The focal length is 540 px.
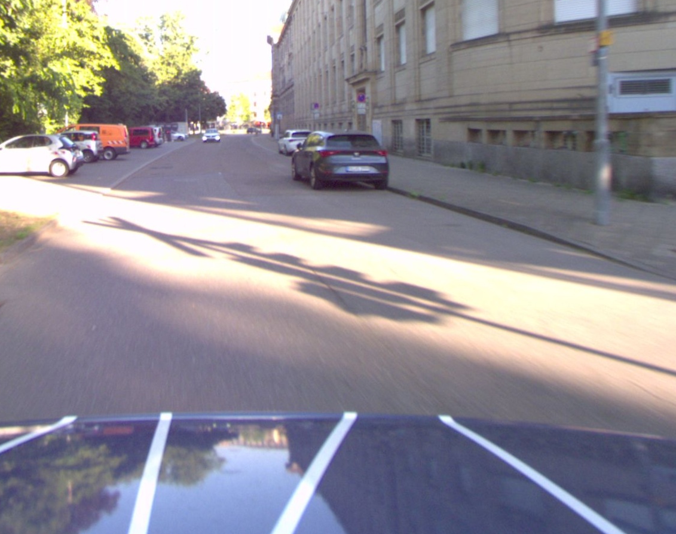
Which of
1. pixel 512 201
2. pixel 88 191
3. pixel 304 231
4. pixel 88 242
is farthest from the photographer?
pixel 88 191

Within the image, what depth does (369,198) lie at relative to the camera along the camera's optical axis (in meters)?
13.6

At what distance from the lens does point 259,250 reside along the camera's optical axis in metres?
7.89

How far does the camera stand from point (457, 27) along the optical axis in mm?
18250

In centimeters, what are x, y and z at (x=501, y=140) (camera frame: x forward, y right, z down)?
(1629, 415, -347)

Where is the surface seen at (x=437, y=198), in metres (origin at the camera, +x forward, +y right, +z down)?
(13.01, 1.99, -1.53)

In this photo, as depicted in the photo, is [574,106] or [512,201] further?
[574,106]

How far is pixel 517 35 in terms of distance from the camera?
1636 centimetres

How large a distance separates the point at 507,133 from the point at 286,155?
16.8 metres

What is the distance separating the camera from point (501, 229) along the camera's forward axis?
378 inches

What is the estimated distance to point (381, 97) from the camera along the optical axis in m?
27.7

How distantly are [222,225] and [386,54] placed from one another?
1859cm

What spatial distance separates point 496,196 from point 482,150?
386cm

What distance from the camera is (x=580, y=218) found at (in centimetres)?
1069

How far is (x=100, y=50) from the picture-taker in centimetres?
2925

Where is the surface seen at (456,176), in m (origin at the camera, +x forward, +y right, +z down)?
(17.48, 3.23, -2.69)

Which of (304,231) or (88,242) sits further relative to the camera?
(304,231)

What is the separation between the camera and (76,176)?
1769cm

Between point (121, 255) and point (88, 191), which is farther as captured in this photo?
point (88, 191)

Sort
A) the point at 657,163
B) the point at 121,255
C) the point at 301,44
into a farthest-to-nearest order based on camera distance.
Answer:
the point at 301,44 > the point at 657,163 > the point at 121,255

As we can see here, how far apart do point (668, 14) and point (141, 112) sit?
57.1 meters

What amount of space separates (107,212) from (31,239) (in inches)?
129

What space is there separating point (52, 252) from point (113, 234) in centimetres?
137
